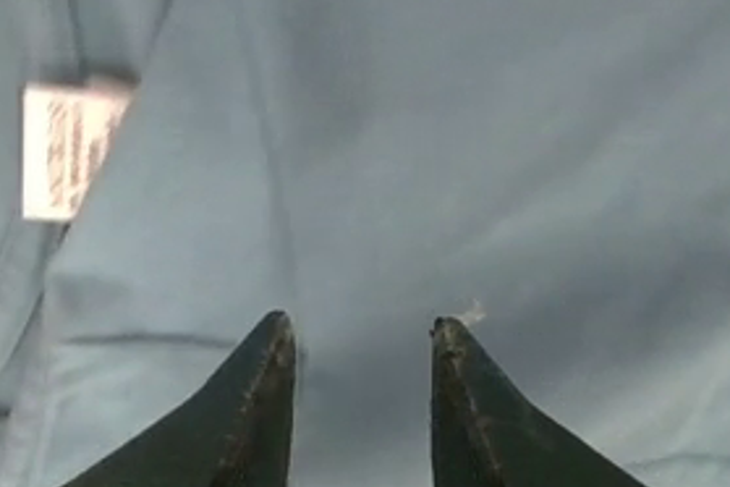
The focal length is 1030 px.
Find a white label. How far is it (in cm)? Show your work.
Pixel: (64, 150)
Endpoints: (22, 149), (108, 149)
Apparent size = 108 - 22 = 86 px
True size ≈ 1.5 cm
Depth = focal length × true size / apparent size = 1030 × 1.5 / 86 = 18.0 cm
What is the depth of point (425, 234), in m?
0.19
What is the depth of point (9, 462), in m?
0.22
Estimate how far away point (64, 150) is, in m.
0.18
